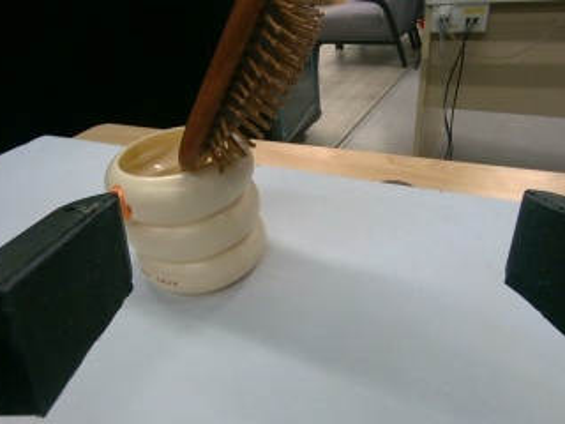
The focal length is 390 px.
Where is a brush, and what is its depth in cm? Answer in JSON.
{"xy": [269, 36], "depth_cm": 18.6}
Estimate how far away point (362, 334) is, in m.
0.244
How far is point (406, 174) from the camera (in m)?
0.438
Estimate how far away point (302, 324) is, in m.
0.256
